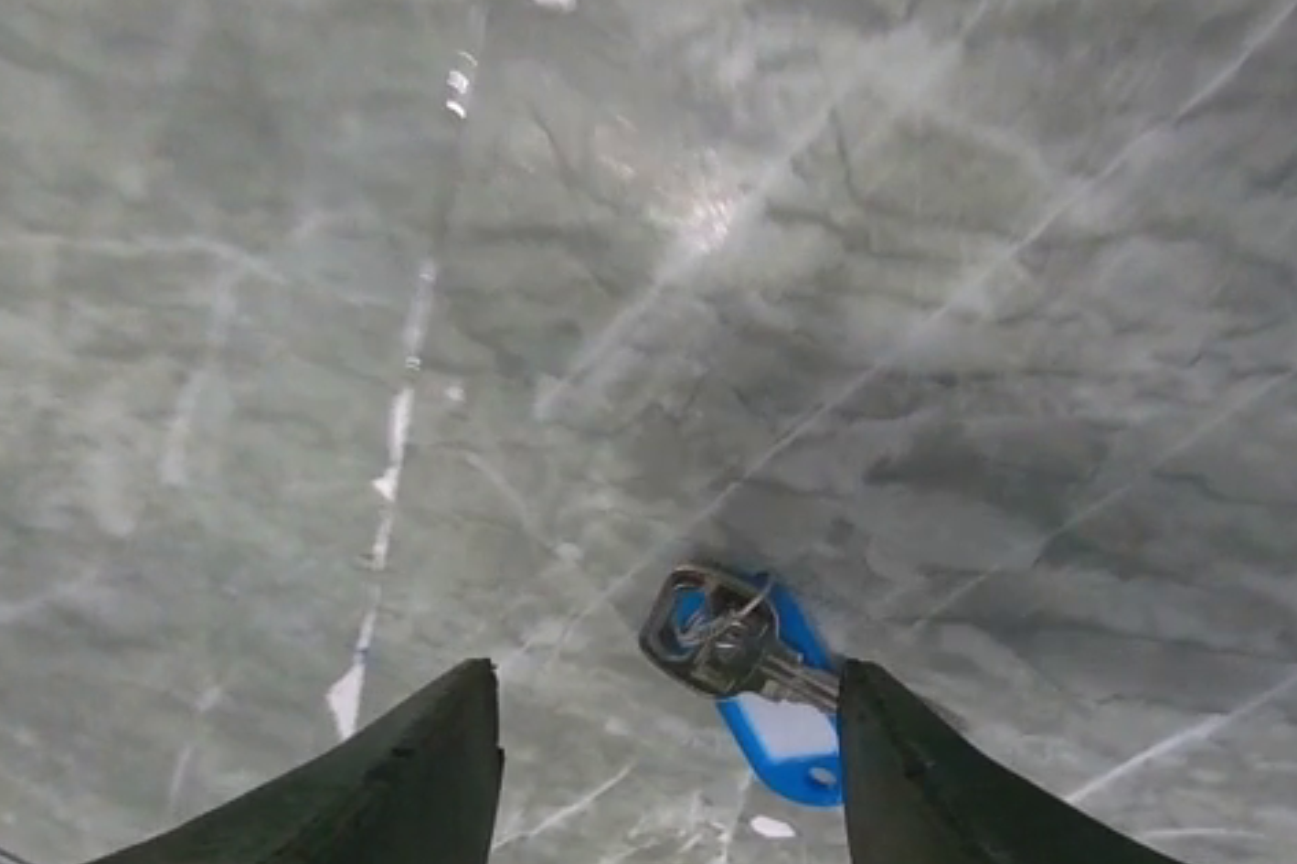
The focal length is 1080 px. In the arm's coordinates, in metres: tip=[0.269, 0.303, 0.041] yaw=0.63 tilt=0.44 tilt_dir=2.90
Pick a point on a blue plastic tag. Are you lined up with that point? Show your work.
Blue plastic tag: at (785, 741)
Spot straight below the gripper: (720, 586)
Offset right in the image ≈ 0.011 m
Offset up in the image ≈ -0.030 m
Image right, in the arm's axes = (cos(yaw), sin(yaw)) = (cos(0.63), sin(0.63)) = (0.808, 0.589)
Image up, in the arm's axes = (-sin(yaw), cos(yaw)) = (-0.589, 0.808)
Move = offset right × image right + offset up × image up = 0.011 × (0.808, 0.589) + (-0.030) × (-0.589, 0.808) = (0.027, -0.018) m
Target = tip + move = (0.269, 0.303) + (0.027, -0.018) = (0.296, 0.285) m
Distance to move = √(0.027² + (-0.018)²) = 0.032 m
Lined up (within 0.02 m)? 0.032 ≥ 0.02, so no
